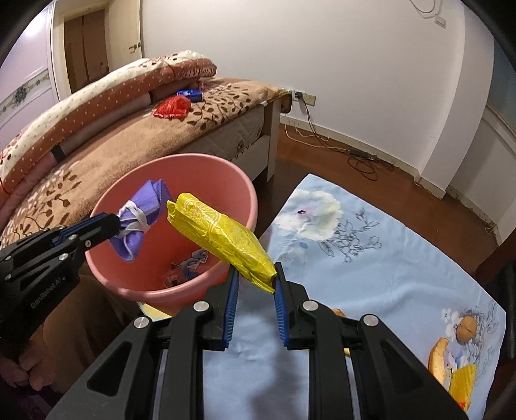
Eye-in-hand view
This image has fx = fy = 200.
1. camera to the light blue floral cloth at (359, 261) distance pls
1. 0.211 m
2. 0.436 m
1. 0.211 m
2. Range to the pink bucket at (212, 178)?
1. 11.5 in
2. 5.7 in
1. 11.5 in
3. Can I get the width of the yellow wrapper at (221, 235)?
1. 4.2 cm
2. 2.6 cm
2. 2.6 cm
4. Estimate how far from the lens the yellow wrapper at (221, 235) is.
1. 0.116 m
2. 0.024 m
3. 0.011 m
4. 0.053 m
1. 0.116 m
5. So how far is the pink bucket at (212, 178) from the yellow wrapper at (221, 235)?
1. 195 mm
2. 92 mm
1. 195 mm
